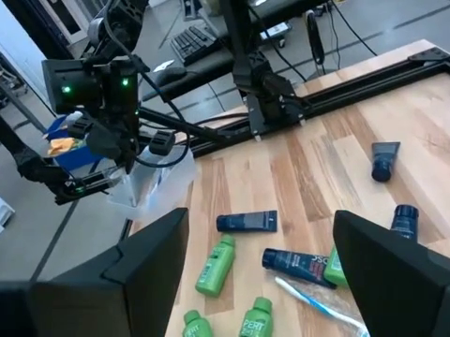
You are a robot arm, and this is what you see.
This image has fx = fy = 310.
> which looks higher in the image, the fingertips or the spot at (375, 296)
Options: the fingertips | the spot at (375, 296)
the fingertips
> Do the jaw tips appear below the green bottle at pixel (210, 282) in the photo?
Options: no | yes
no
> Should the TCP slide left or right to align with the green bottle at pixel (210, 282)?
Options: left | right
left
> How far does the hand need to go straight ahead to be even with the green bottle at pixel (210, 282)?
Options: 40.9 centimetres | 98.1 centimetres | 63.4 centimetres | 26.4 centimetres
26.4 centimetres
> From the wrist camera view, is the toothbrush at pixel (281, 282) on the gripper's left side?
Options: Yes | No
No
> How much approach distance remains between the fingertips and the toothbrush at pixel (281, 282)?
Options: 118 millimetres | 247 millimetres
247 millimetres
